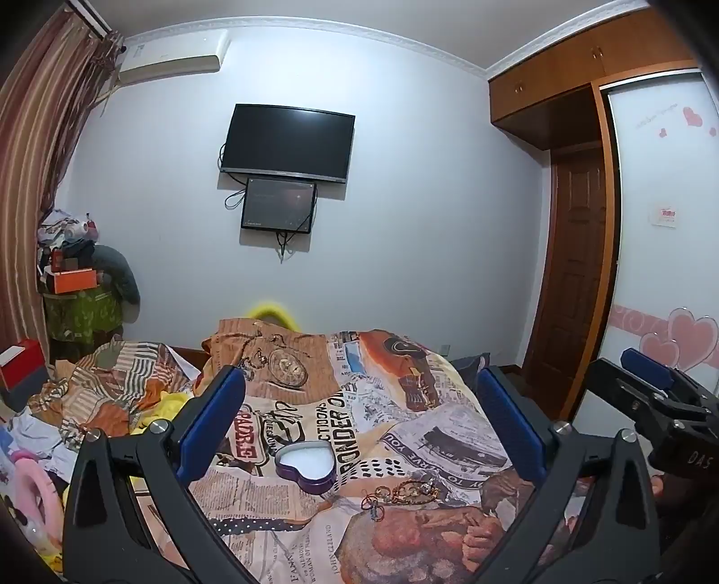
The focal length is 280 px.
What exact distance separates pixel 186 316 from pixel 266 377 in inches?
44.06

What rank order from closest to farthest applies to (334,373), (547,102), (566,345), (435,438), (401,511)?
1. (401,511)
2. (435,438)
3. (334,373)
4. (547,102)
5. (566,345)

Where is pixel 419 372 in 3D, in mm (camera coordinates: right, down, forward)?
(193, 270, 861)

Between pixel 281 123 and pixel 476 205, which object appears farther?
pixel 476 205

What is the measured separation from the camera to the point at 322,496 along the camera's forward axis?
0.325 meters

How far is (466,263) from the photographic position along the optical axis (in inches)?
73.28

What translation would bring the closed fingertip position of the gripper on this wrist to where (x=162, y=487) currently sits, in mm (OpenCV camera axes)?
(-47, 13, -91)

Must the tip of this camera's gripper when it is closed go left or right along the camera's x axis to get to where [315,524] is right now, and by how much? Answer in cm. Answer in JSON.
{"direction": "left", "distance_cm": 5.5}

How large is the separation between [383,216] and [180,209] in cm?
125.4

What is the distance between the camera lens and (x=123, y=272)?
45.91 inches

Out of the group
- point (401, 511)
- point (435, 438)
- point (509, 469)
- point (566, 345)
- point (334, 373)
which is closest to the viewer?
point (401, 511)

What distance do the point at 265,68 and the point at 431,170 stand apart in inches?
51.83

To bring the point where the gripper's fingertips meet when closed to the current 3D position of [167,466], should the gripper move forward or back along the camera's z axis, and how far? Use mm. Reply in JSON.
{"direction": "back", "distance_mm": 83}

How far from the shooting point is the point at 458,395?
72.5 centimetres

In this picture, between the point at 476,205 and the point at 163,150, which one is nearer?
the point at 163,150

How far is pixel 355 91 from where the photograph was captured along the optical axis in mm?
1457

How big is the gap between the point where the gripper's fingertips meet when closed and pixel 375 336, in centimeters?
93.5

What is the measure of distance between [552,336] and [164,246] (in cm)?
282.3

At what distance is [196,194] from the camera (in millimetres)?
1353

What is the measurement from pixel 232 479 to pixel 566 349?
218.9cm

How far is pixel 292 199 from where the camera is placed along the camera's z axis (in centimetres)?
144.0

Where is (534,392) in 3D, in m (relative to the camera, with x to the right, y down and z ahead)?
(1.399, 0.833, 1.793)

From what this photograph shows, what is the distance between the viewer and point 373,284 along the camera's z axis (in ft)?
5.644

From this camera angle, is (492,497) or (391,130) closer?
(492,497)

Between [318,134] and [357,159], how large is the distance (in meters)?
0.289

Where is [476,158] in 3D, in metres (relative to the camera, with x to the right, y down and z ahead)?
(0.849, -0.959, 1.738)

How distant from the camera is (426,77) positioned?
1533 millimetres
